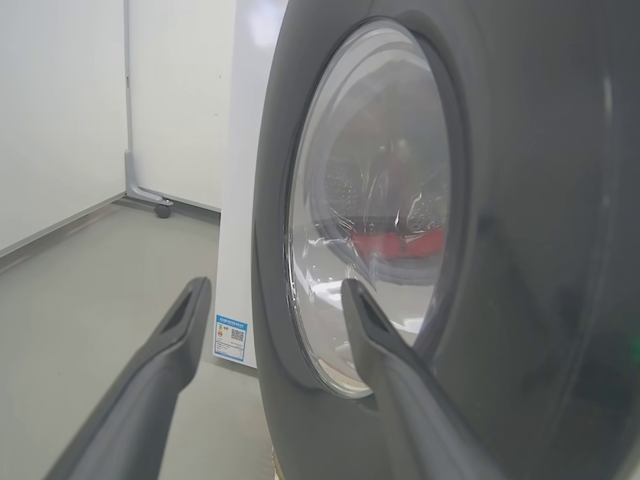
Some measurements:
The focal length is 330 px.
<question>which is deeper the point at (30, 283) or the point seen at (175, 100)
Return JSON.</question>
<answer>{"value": "point seen at (175, 100)"}</answer>
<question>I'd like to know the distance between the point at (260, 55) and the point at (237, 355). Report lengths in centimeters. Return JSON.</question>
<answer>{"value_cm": 50.5}</answer>
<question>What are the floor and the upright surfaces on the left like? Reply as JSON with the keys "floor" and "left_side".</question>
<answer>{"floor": "plain light grey", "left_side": "white panels"}</answer>
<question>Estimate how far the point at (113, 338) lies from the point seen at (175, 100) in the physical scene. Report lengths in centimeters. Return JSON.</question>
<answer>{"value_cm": 75.8}</answer>
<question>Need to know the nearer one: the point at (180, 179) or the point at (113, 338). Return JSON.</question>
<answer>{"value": "point at (113, 338)"}</answer>
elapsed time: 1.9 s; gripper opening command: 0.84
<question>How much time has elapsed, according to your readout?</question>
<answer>1.9 s</answer>
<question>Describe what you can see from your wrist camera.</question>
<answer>A front-loading washing machine with a dark grey front and a round, transparent door fills the right side of the view, with something red visible through the glass. My two dark gripper fingers reach in from the bottom. On the left are white panels, one with a caster at its foot, standing on a plain grey floor.</answer>
